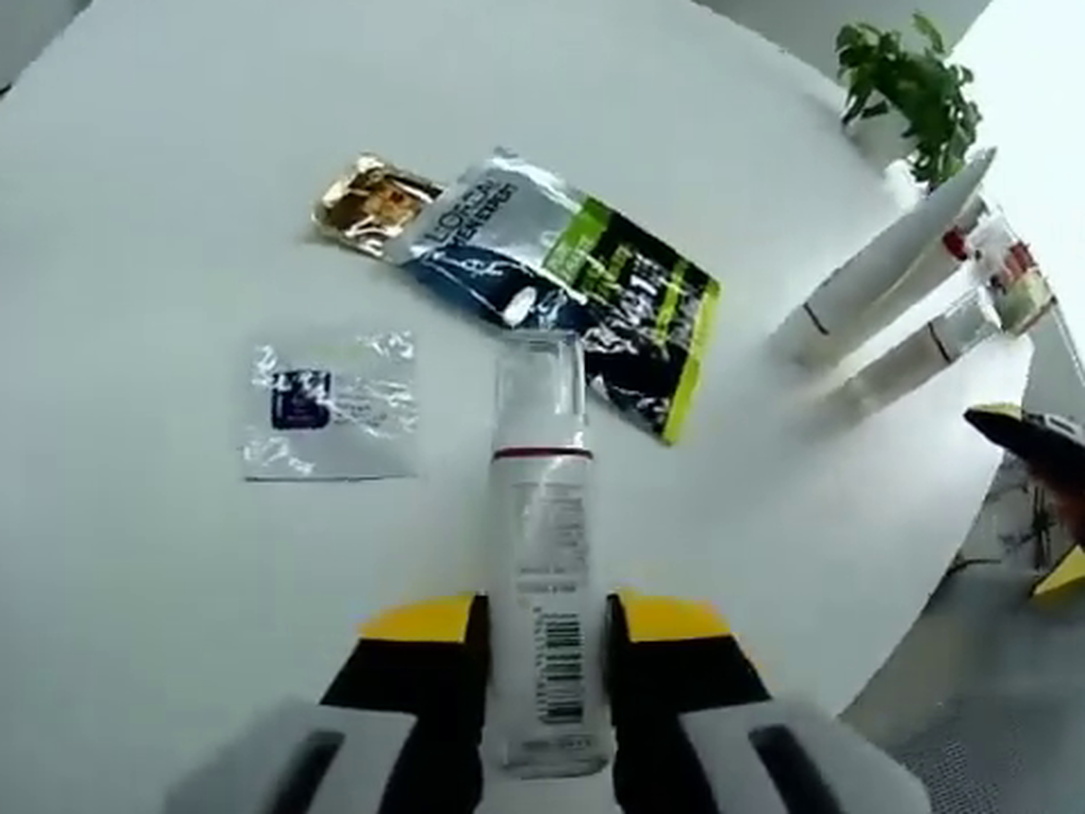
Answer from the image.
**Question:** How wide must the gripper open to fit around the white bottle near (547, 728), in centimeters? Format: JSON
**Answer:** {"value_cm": 2.3}

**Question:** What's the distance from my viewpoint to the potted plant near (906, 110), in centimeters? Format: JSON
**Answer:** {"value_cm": 59.4}

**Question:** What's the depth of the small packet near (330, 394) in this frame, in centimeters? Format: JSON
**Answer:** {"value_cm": 16.9}

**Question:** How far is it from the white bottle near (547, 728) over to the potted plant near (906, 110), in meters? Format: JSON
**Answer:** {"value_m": 1.030}

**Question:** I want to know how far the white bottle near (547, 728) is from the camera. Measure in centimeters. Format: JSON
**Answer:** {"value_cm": 8.9}

